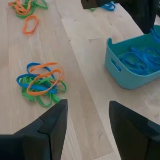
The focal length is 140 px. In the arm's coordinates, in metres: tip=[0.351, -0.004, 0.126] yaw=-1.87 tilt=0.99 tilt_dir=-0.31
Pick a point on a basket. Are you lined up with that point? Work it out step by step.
Basket: at (142, 66)
Where the gripper would land if lowered vertically: (81, 145)
Gap right in the image: about 0.131 m
Gap up in the image: about 0.152 m
Image right, in the arm's axes = (cos(yaw), sin(yaw)) = (cos(-1.87), sin(-1.87)) = (-0.295, -0.956)
Image up, in the arm's axes = (-sin(yaw), cos(yaw)) = (0.956, -0.295)
Move = gap right * image right + gap up * image up = 0.131 * (-0.295, -0.956) + 0.152 * (0.956, -0.295) = (0.107, -0.170) m
New position = tip + move = (0.351, -0.004) + (0.107, -0.170) = (0.458, -0.174) m
Distance to move = sqrt(0.107^2 + (-0.170)^2) = 0.201 m
Lined up (within 0.02 m)? 0.201 >= 0.02, so no
